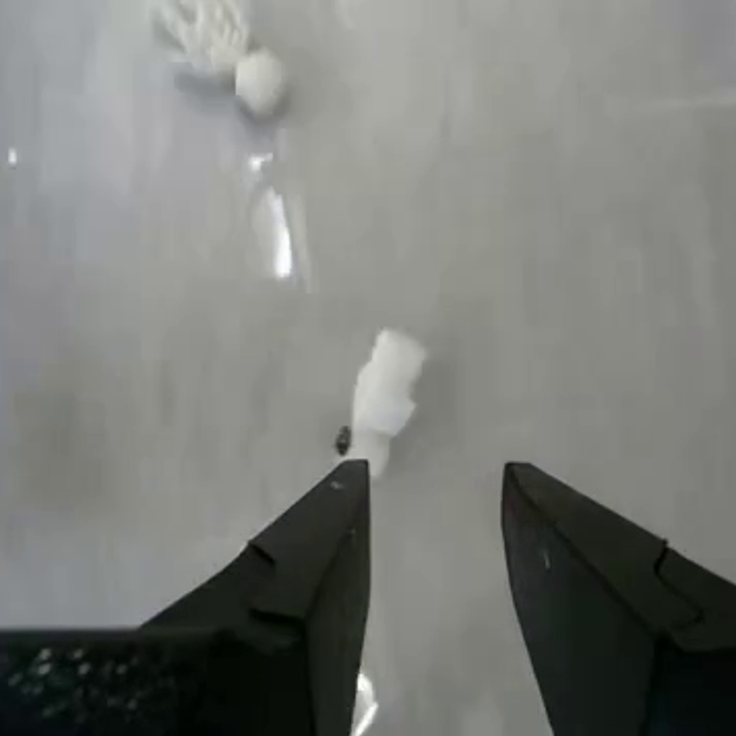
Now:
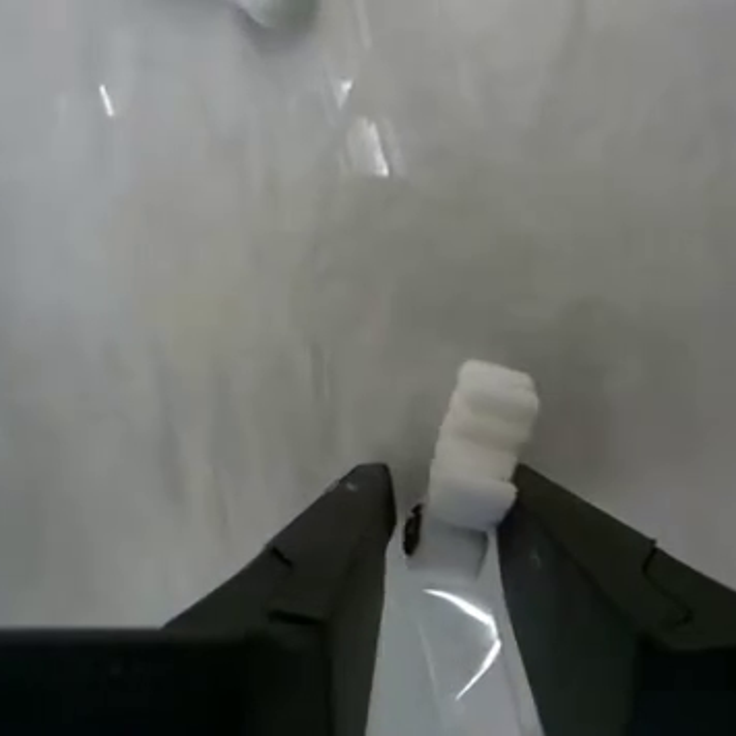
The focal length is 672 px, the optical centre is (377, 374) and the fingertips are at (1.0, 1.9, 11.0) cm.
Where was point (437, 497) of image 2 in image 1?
[360, 413]
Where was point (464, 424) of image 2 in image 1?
[380, 366]
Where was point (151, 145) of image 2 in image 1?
[173, 185]
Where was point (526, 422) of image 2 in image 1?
[418, 366]
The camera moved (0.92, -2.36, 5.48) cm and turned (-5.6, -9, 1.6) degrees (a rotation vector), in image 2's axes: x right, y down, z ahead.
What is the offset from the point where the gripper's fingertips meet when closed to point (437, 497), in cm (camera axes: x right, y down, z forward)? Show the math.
Same point in image 1: (360, 413)
Lens distortion: small
Without the rotation = (360, 413) rotated by (5.6, 9, -1.6) degrees = (466, 346)
Disparity in y = 346 − 497 = -151 px
Pixels from centre = 346 − 374 = -28 px
Depth = (focal length × move down − pixels from centre × move ahead) ÷ disparity = (672 × (-2.36) − (-28) × 5.48) ÷ (-151) = (-1585.92 − (-153.44)) ÷ (-151) = -1432.48 ÷ (-151) = 9.5 cm
Right of the camera = (x − centre x) × depth ÷ focal length = (437 − 377) × 9.5 ÷ 672 = 0.8 cm
Down from the camera = (y − centre y) × depth ÷ focal length = (497 − 374) × 9.5 ÷ 672 = 1.7 cm
Offset = (right, down, depth) − fingertips = (0.8, 1.7, 9.5) − (1.0, 1.9, 11.0) = (-0.2, -0.2, -1.5) cm
Would closing now pinch that exact spot? yes
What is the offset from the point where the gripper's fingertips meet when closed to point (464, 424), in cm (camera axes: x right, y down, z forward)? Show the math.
Same point in image 1: (380, 366)
Lens distortion: small
Without the rotation = (380, 366) rotated by (5.6, 9, -1.6) degrees = (486, 298)
Disparity in y = 298 − 424 = -126 px
Pixels from centre = 298 − 374 = -76 px
Depth = (focal length × move down − pixels from centre × move ahead) ÷ disparity = (672 × (-2.36) − (-76) × 5.48) ÷ (-126) = (-1585.92 − (-416.48)) ÷ (-126) = -1169.44 ÷ (-126) = 9.3 cm
Right of the camera = (x − centre x) × depth ÷ focal length = (464 − 377) × 9.3 ÷ 672 = 1.2 cm
Down from the camera = (y − centre y) × depth ÷ focal length = (424 − 374) × 9.3 ÷ 672 = 0.7 cm
Offset = (right, down, depth) − fingertips = (1.2, 0.7, 9.3) − (1.0, 1.9, 11.0) = (0.2, -1.2, -1.7) cm
Would closing now pinch that exact spot? maybe
